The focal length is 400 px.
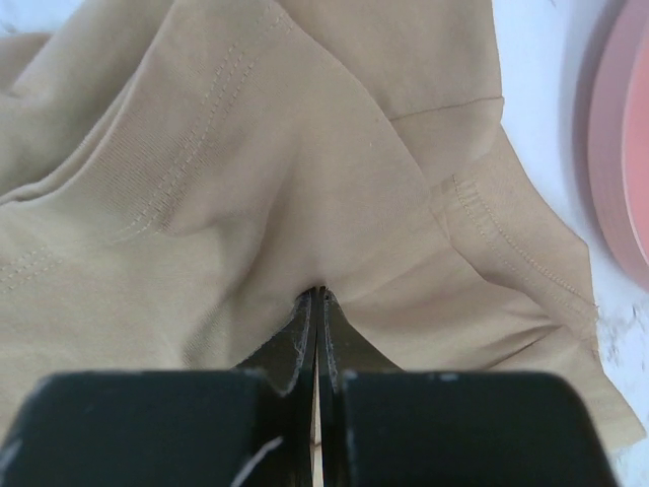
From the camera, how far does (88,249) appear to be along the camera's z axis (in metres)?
0.142

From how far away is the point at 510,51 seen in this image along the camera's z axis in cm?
16.5

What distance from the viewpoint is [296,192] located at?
0.148 m

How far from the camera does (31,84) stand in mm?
125

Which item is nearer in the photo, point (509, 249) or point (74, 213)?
point (74, 213)

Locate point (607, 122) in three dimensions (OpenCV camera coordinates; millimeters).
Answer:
(115, -49, 158)

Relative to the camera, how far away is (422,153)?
159mm

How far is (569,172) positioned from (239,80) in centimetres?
15.2

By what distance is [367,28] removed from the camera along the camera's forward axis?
0.472ft

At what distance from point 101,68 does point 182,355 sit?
0.351 feet

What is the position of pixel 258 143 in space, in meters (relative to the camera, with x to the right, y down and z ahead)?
(-0.023, -0.036, 0.141)

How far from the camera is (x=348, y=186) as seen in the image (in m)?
0.148

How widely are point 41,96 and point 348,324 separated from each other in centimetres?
12.1

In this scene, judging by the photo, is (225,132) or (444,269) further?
(444,269)

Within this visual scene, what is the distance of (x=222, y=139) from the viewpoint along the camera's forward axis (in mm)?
137

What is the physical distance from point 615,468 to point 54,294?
0.295m

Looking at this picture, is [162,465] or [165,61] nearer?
[162,465]

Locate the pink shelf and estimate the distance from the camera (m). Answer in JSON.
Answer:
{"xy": [624, 152], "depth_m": 0.153}
